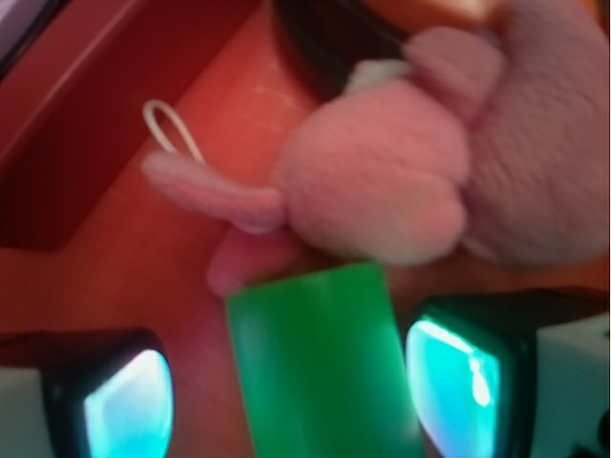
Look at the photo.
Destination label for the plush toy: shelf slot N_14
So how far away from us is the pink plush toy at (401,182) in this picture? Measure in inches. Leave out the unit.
2.0
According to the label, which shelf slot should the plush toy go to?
Shelf slot N_14
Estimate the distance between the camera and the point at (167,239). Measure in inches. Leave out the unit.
3.0
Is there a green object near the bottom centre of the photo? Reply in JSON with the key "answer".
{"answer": "yes"}
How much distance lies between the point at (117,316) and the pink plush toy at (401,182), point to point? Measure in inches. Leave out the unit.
2.7
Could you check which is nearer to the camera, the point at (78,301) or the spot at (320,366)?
spot at (320,366)
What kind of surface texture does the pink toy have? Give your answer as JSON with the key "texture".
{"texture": "soft and fuzzy"}
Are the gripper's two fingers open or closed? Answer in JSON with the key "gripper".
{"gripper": "open"}
